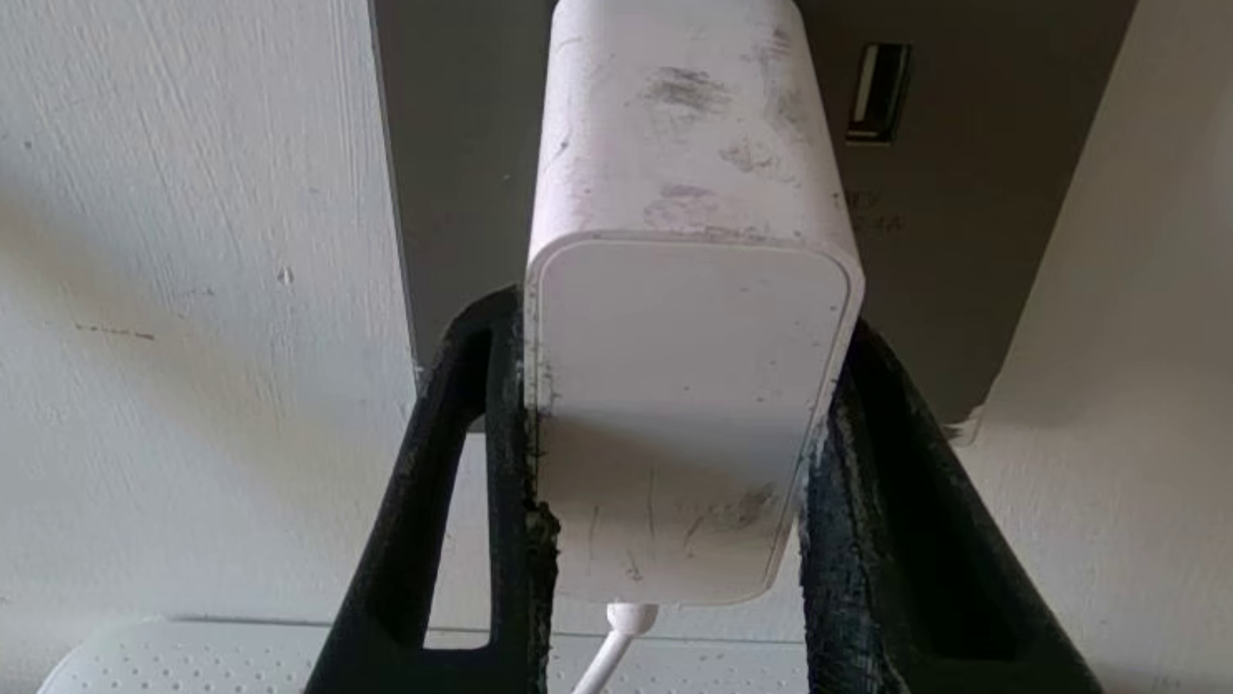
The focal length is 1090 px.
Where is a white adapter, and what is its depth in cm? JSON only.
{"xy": [693, 262], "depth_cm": 9.5}
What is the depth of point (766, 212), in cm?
9.5
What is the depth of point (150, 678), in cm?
20.4
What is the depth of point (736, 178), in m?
0.098
